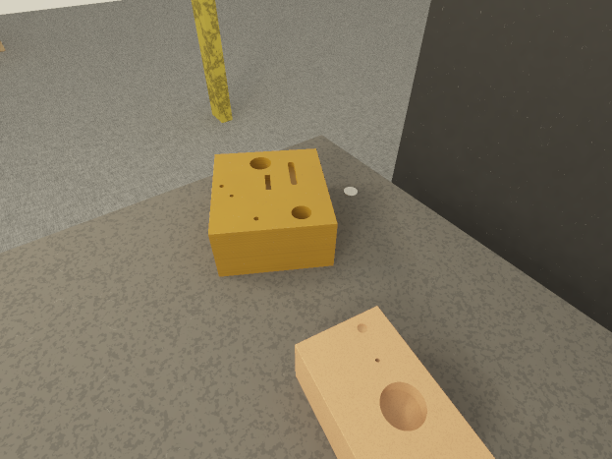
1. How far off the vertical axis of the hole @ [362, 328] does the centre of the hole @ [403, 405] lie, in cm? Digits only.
8
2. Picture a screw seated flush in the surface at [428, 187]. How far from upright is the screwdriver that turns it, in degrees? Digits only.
90
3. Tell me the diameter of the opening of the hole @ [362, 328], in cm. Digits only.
1
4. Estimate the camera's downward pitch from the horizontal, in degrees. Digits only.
44
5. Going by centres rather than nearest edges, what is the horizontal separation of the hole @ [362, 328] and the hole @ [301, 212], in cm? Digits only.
17
